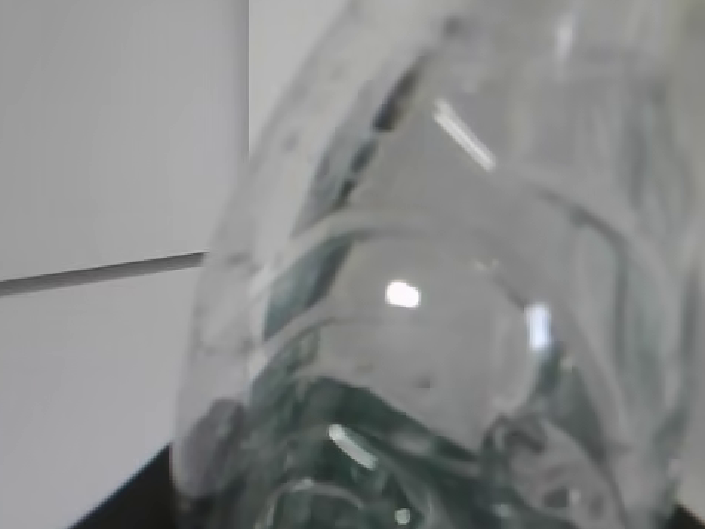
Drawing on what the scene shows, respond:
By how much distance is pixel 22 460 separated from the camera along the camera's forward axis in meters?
0.383

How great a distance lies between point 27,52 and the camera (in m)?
0.340

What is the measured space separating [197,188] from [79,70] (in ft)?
0.277

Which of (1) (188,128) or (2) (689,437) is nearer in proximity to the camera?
(2) (689,437)

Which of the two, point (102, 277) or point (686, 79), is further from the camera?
point (102, 277)

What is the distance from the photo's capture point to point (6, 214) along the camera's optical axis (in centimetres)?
34.9

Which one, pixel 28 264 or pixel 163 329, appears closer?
pixel 28 264

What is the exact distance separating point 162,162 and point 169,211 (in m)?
0.026

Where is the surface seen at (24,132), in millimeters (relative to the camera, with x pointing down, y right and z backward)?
(-61, -152, -346)

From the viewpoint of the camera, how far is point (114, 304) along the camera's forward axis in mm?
391

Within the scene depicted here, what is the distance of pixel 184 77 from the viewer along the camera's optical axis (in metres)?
0.387

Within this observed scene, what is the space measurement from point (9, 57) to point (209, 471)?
30.0 cm

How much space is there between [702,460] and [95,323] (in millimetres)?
292

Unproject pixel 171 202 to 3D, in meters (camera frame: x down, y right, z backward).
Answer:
(-0.034, -0.097, -0.396)

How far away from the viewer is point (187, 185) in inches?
15.74

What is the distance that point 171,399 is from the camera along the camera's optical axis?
42.6 centimetres

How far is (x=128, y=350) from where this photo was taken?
40.2cm

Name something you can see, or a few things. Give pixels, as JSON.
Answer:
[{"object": "clear bottle", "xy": [456, 359]}]
